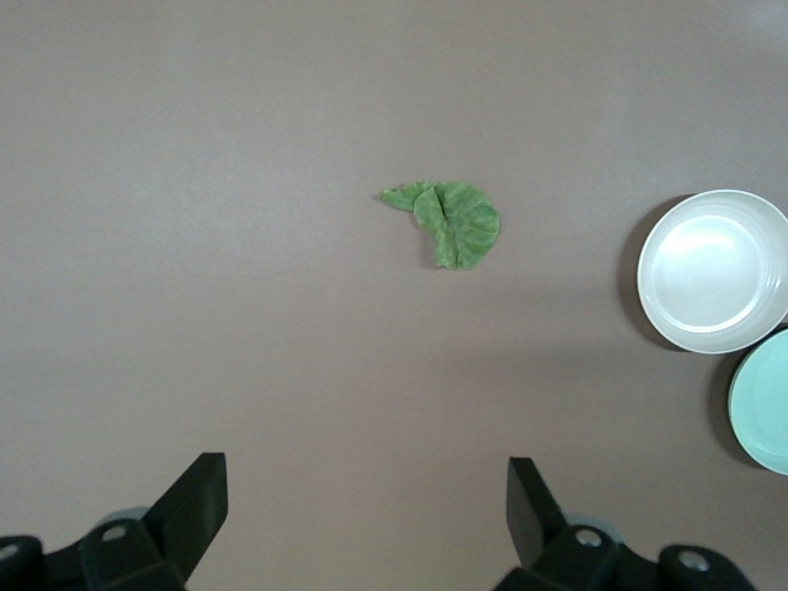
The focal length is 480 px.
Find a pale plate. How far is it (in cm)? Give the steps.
Pixel: (712, 267)
Endpoints: (712, 191), (712, 352)
Apparent size = 352 - 191 = 161 px
Physical size ≈ 19.7 cm
Depth = focal length × physical size / apparent size = 480 × 19.7 / 161 = 58.7 cm
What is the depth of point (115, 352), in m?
0.607
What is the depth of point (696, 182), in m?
0.582
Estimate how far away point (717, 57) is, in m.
0.564
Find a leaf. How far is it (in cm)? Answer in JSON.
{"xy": [400, 197], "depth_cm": 58.0}
